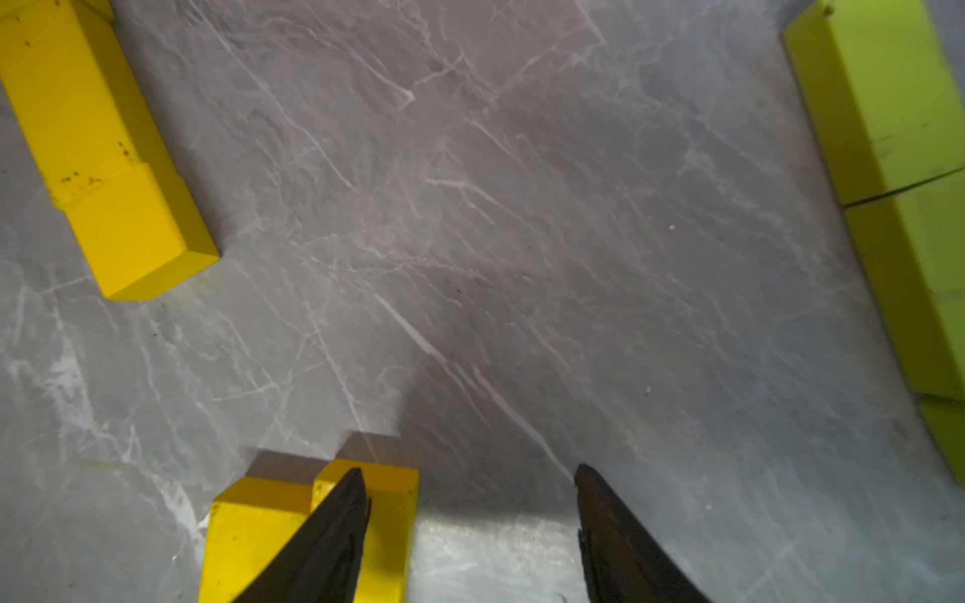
lateral correction for the yellow block at (115, 185) - left
TCP to the yellow block at (115, 185) along tool axis - 45 mm
Tool tip up/down in camera frame to the yellow block at (115, 185) - up
